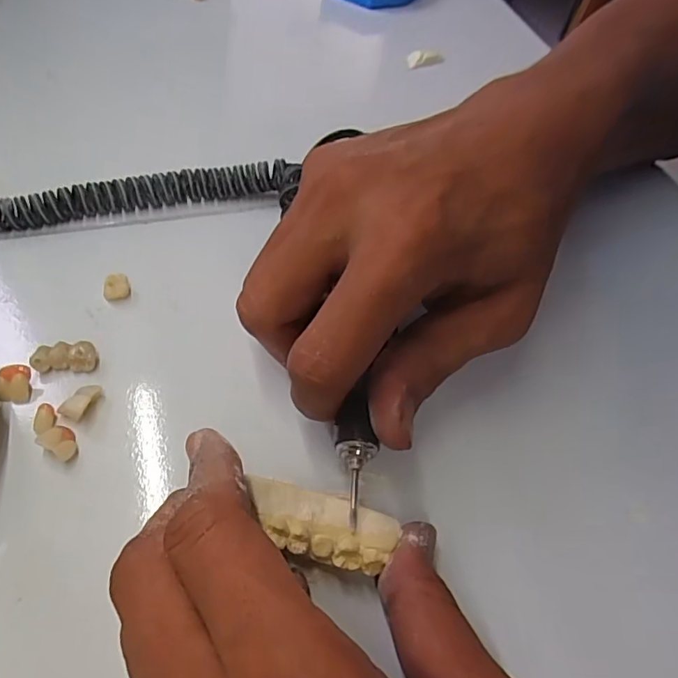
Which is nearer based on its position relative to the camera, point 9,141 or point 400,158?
point 400,158

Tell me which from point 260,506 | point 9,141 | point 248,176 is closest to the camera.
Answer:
point 260,506

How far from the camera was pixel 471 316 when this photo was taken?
7.73 inches

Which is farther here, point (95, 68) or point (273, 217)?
point (95, 68)

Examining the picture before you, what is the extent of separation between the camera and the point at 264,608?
108mm

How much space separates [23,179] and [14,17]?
19.7 centimetres

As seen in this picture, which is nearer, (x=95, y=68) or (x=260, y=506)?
(x=260, y=506)

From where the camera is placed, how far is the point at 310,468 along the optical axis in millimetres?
204

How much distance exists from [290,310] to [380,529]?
8.3 centimetres

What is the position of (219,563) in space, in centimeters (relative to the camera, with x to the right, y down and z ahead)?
(-2.8, 5.1, 11.4)

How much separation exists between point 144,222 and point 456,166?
0.535 feet

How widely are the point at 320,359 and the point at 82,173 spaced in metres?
0.625

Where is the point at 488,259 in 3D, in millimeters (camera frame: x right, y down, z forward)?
(45, -24, 182)

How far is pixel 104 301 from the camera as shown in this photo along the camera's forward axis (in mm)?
235

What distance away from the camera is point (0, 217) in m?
0.243

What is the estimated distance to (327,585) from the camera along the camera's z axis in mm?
178

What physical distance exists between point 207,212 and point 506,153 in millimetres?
153

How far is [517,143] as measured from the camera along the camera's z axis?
0.199 meters

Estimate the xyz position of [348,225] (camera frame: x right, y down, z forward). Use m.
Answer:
(0.001, -0.036, 0.178)

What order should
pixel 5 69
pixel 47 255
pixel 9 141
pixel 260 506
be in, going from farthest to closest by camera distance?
pixel 9 141
pixel 5 69
pixel 47 255
pixel 260 506

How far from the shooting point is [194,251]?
0.857ft

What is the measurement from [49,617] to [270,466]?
93 millimetres

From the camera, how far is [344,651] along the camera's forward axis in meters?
0.107
